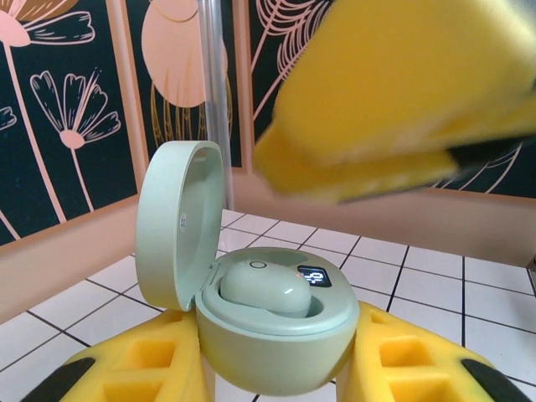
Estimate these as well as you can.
Question: Suppose a toss meant for the lid hit the earbud near (269, 286) instead. Did it go wide to the left or right of the target, as seen by the camera? Answer in JSON.
Answer: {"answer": "right"}

Question: Someone directly behind the camera, looking where it looks, wants to face the lid. Should they turn right or left? Answer in JSON.
Answer: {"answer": "left"}

